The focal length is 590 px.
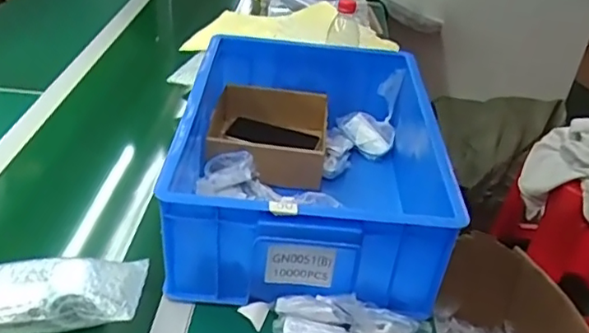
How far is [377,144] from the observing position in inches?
39.87

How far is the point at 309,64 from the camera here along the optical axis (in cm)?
100.3

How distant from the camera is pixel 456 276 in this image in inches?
55.97

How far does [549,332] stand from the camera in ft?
4.237

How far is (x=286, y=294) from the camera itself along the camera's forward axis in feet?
2.368

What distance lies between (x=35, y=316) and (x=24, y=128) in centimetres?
40.4

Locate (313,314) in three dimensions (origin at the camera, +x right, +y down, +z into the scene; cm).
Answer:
(2.2, 17.1, 68.5)

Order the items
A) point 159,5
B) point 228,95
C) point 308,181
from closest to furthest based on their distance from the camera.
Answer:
1. point 308,181
2. point 228,95
3. point 159,5

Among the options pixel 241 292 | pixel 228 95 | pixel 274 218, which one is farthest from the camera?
pixel 228 95

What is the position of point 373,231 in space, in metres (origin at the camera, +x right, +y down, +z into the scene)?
(0.086, 0.071, 0.649)

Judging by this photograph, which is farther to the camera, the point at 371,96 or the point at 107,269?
the point at 371,96

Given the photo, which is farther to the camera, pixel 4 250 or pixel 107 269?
pixel 4 250

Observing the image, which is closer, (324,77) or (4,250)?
(324,77)

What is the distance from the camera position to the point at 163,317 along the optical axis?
0.699 metres

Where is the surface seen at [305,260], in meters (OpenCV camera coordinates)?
(0.013, 0.111, 0.697)

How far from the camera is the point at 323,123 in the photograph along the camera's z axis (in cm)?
104.2

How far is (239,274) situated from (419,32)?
1.218m

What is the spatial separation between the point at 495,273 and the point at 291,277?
811 millimetres

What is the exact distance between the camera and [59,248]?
1.541 metres

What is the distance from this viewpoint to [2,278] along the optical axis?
661 mm

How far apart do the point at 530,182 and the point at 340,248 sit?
35.68 inches

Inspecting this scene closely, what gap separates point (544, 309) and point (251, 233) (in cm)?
90.3

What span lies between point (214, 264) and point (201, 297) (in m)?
0.052
